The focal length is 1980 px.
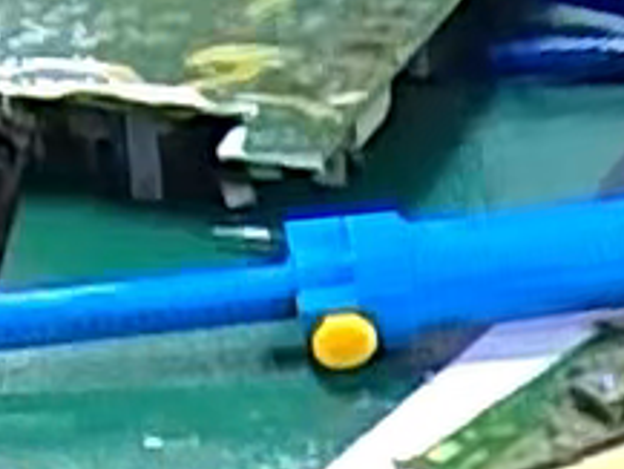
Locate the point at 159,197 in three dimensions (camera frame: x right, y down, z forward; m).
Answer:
(-0.047, -0.012, 0.613)

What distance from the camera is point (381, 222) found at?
496mm

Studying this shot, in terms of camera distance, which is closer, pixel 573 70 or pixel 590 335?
pixel 590 335

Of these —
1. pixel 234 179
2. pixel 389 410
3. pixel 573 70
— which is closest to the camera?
pixel 389 410

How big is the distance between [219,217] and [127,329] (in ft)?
0.332

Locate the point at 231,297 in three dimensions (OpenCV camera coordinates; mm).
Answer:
(-20, 16, 498)

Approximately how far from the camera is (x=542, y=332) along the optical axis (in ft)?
1.637

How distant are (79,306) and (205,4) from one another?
22.8 centimetres

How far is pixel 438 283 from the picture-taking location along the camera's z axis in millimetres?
490

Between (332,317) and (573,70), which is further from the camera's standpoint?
(573,70)

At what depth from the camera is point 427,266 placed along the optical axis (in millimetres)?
490

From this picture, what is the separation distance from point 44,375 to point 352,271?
3.21 inches

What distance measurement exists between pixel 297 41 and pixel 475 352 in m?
0.169

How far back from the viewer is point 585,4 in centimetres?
77.8

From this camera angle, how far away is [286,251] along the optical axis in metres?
0.514

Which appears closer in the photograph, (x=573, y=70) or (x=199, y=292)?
(x=199, y=292)

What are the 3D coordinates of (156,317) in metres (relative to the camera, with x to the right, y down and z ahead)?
(-0.039, 0.021, 0.501)

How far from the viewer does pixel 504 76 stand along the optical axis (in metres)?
0.708

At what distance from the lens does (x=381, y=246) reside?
1.616ft

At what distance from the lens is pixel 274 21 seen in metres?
0.658

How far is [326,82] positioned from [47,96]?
8.6 centimetres

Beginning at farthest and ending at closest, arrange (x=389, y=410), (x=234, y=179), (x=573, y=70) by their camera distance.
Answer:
(x=573, y=70), (x=234, y=179), (x=389, y=410)

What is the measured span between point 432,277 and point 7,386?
0.111 meters
